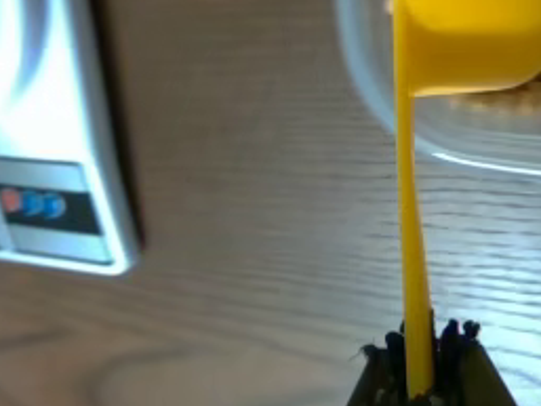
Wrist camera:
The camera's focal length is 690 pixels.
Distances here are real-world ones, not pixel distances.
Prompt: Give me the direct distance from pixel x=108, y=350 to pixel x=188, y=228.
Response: Estimated: 10.3 centimeters.

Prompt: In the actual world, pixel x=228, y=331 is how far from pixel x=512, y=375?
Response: About 14.1 centimeters.

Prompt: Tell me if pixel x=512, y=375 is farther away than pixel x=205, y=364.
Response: no

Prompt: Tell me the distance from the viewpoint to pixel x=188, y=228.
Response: Pixel x=188, y=228 sits about 34.1 centimeters away.

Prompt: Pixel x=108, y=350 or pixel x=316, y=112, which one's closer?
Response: It looks like pixel x=316, y=112 is nearer.

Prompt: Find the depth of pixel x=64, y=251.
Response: Its depth is about 36.6 centimeters.

